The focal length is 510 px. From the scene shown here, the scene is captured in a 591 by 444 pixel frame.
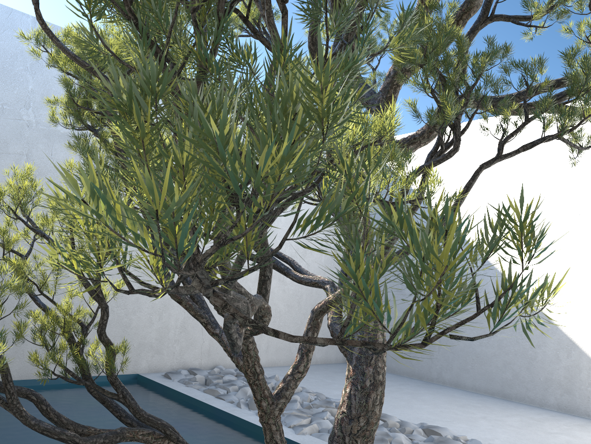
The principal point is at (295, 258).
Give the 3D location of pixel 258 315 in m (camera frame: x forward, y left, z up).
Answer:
(1.31, 0.09, -0.14)

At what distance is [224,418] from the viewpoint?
347cm

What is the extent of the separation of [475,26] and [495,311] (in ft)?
5.59

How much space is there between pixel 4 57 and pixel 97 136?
8.79 ft

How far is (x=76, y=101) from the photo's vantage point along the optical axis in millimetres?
1821

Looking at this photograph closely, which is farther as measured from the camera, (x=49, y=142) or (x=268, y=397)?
(x=49, y=142)

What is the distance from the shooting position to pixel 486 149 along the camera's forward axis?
17.0 ft

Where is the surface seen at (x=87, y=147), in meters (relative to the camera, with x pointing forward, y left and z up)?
(1.32, 0.54, 0.29)

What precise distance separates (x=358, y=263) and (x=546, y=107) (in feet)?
4.74

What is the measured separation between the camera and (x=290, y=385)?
1690 mm

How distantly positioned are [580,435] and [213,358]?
124 inches

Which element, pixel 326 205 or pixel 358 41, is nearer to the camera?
pixel 326 205

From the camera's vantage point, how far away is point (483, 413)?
411 centimetres

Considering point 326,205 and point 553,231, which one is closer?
point 326,205

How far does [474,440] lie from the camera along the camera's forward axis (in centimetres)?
310

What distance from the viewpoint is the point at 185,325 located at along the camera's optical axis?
4.80 meters

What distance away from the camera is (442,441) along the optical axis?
120 inches

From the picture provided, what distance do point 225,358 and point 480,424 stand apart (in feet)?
8.12

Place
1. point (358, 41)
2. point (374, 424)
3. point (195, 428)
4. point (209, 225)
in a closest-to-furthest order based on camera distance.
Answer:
point (209, 225) < point (358, 41) < point (374, 424) < point (195, 428)

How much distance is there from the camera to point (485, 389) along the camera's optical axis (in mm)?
4929

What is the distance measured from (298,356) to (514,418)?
3.01 meters

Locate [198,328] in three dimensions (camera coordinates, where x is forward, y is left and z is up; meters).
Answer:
(4.89, 0.93, -0.66)

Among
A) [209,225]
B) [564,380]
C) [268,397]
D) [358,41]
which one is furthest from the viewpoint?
[564,380]
